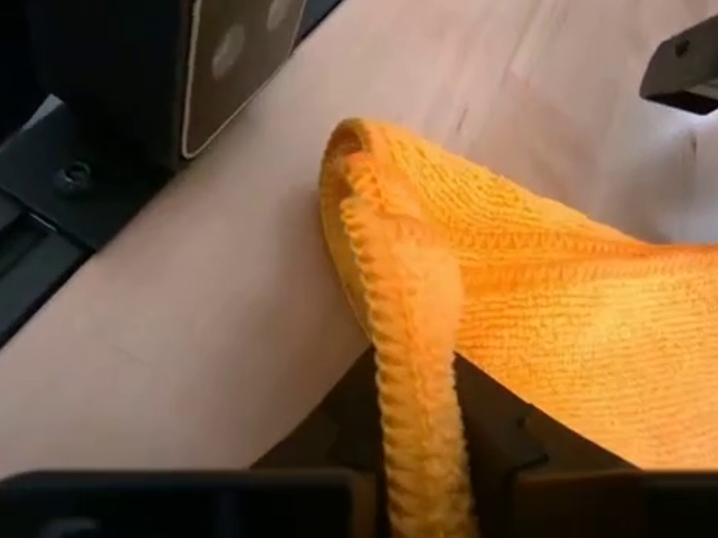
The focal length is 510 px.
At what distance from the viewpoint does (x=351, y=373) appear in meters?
0.09

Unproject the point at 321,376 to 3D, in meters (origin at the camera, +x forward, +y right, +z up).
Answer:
(0.097, -0.007, -0.020)

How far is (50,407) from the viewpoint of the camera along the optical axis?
0.249 ft

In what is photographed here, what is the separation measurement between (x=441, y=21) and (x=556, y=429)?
131 millimetres

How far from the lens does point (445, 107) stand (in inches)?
5.56

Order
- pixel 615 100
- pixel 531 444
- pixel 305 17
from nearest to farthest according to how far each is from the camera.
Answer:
1. pixel 531 444
2. pixel 305 17
3. pixel 615 100

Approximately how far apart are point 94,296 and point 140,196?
20mm

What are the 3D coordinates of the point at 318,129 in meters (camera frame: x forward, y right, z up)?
(0.118, -0.009, 0.032)

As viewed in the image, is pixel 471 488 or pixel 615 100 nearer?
pixel 471 488

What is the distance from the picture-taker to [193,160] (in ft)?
0.33

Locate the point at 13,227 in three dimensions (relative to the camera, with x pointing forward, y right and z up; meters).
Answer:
(0.083, -0.057, 0.007)

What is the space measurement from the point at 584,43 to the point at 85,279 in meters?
0.19

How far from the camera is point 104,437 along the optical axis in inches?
3.05

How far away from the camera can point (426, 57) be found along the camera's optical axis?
145 millimetres

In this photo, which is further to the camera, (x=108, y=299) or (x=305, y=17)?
(x=305, y=17)

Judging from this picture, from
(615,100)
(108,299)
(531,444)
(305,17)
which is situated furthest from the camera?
(615,100)

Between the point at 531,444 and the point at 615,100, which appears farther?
the point at 615,100

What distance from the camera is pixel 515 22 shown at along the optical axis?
17.3cm

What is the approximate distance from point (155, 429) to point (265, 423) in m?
0.02

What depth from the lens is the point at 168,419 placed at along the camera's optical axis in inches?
3.23

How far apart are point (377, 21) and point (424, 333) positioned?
0.322 ft

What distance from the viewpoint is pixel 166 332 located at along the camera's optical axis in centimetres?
8.7
